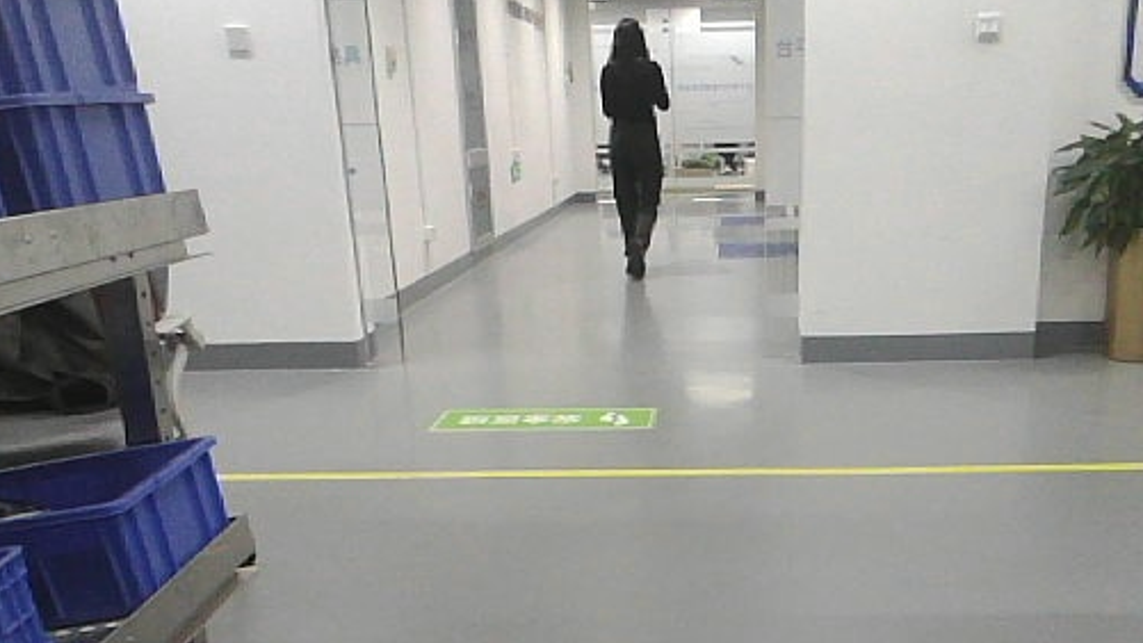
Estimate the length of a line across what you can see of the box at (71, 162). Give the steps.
Physical size ≈ 13.4 cm
Edge pixels: (62, 93), (78, 204)
Apparent size = √((78 - 62)² + (204 - 93)²) = 112 px
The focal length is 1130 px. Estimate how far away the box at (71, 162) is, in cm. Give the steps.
Depth = focal length · physical size / apparent size = 1130 · 13.4 / 112 = 135.2 cm
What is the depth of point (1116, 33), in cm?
432.6
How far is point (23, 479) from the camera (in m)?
1.821
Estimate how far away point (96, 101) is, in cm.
149.0
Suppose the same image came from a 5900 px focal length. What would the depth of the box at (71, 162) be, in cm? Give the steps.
Depth = focal length · physical size / apparent size = 5900 · 13.4 / 112 = 705.9 cm
